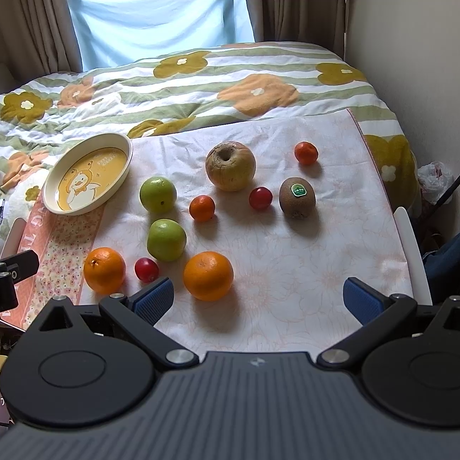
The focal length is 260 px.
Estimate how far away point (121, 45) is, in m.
1.250
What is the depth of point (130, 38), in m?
1.230
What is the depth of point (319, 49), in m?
1.170
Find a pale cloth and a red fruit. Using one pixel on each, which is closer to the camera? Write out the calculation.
Pale cloth: pixel (289, 275), depth ≈ 31.9 cm
Red fruit: pixel (260, 197), depth ≈ 36.3 cm
Depths: 31.9 < 36.3
Closer to the camera: pale cloth
